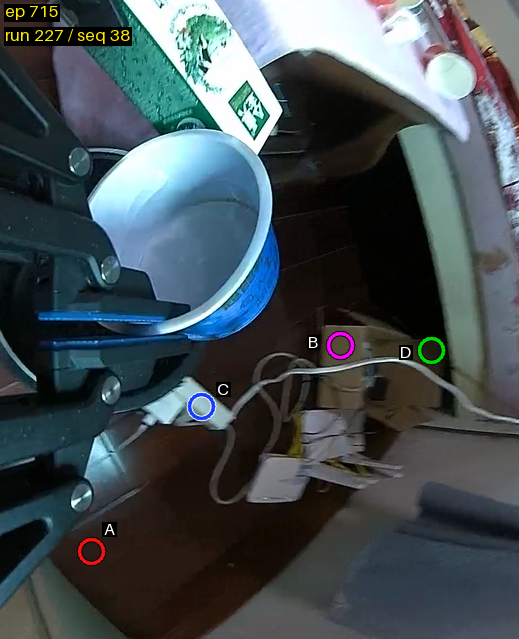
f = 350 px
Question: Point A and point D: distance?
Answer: Approx. 929 millimetres.

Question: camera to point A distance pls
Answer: Approx. 443 millimetres.

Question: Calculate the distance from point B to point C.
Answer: Approx. 390 millimetres.

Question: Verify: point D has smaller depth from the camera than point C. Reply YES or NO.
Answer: NO.

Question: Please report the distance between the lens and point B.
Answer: Approx. 794 millimetres.

